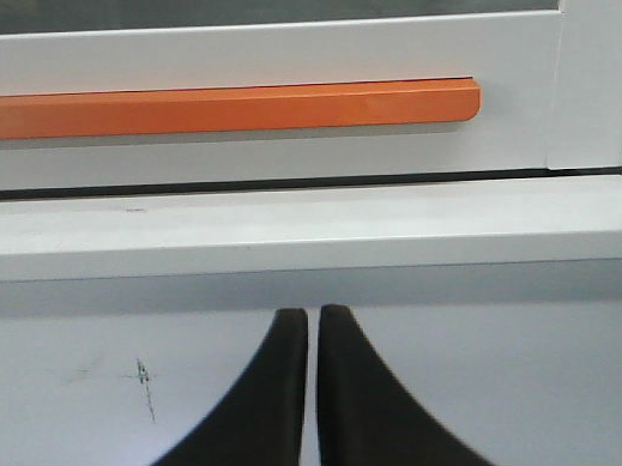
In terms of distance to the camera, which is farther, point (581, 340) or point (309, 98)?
point (581, 340)

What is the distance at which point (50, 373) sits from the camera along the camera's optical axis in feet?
1.34

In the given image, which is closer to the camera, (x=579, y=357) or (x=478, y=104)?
(x=478, y=104)

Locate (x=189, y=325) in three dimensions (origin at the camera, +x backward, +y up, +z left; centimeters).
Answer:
(-39.5, -6.1, 8.0)

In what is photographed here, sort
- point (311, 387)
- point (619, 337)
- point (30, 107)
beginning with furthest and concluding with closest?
point (619, 337) > point (30, 107) > point (311, 387)

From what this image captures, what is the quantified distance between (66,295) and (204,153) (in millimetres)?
127

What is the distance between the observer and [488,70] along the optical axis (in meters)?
0.37

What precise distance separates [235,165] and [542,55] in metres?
0.21

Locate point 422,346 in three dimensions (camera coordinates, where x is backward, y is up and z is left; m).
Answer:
(-0.404, -0.077, -0.076)

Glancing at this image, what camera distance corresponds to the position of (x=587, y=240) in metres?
0.36

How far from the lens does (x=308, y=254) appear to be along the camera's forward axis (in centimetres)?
36.7

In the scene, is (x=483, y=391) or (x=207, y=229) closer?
(x=207, y=229)

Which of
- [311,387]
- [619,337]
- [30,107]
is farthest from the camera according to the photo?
[619,337]

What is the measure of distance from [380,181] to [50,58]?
229 mm

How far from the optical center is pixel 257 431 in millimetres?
75

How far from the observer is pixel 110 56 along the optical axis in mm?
364

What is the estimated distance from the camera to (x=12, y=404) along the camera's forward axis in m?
0.42

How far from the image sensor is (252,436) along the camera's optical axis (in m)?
0.07

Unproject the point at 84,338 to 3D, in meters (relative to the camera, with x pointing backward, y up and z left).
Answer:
(-0.396, -0.069, 0.149)

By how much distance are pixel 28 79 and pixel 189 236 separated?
142mm

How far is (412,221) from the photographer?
37.5 cm

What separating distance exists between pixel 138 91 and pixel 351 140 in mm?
141

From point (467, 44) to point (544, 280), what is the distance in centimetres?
15.9
